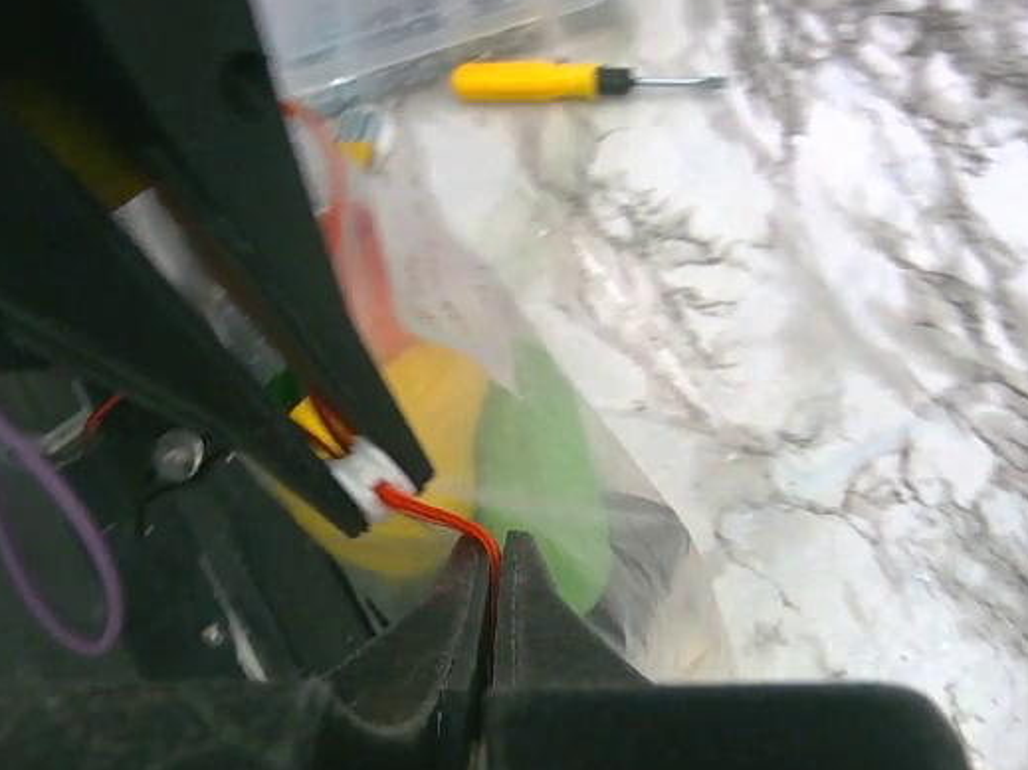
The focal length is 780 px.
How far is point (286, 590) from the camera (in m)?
0.42
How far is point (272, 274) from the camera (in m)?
0.11
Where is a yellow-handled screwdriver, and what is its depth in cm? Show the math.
Position in the image: (498, 82)
Endpoints: (452, 81), (723, 81)
Size in pixels = 723 − 452 = 271 px
Actual size ≈ 14.6 cm
Depth = focal length × actual size ÷ size in pixels = 780 × 14.6 ÷ 271 = 42.0 cm
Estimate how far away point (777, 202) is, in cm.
39.5
